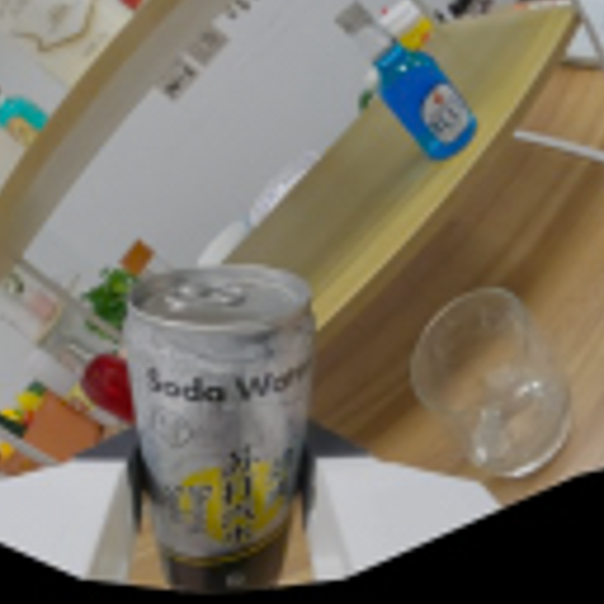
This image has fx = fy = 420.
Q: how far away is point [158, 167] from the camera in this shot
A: About 1.830 m
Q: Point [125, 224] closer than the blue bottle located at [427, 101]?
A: No
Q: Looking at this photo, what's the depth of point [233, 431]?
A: About 0.090 m
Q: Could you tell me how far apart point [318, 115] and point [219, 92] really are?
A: About 0.509 m
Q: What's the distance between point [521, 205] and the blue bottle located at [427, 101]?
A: About 0.228 m
